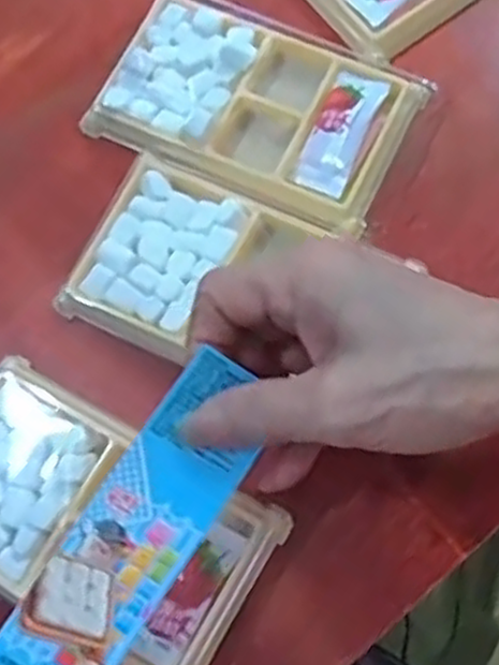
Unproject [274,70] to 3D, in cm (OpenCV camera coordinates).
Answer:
(1.2, -12.0, 36.3)

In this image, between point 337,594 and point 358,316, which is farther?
point 337,594

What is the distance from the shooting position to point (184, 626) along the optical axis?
301 mm

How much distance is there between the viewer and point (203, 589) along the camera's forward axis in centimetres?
30.2

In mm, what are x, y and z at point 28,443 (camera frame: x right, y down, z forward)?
(-86, 44, 331)

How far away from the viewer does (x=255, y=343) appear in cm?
27.9

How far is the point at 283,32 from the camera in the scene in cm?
35.8

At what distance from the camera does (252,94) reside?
1.169ft

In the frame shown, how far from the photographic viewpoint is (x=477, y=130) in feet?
1.138

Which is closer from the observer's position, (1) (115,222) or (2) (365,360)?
(2) (365,360)

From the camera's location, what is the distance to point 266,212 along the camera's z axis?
13.29 inches

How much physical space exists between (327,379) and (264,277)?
39mm

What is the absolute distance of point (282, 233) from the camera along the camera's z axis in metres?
0.337

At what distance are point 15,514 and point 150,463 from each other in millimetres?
81

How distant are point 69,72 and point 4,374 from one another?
14.8 cm

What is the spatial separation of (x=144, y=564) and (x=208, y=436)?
4.9cm

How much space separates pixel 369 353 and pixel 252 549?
0.369 ft

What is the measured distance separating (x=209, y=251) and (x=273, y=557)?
5.02 inches

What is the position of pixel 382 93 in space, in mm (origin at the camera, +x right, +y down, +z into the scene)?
(60, -106, 345)

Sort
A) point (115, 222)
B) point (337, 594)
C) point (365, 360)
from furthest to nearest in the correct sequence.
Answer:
point (115, 222), point (337, 594), point (365, 360)

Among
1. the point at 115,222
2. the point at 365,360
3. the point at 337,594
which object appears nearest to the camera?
the point at 365,360

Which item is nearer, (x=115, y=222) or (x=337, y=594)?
(x=337, y=594)

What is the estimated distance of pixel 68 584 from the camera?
26.6 cm
